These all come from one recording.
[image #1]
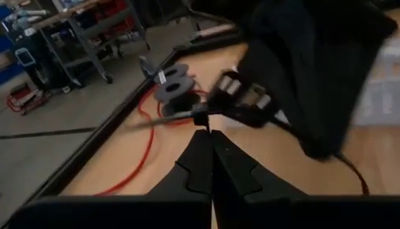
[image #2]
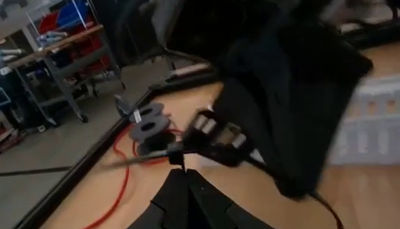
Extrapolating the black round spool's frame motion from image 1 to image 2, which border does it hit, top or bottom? Bottom.
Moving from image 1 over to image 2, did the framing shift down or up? Up.
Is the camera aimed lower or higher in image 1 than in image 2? Lower.
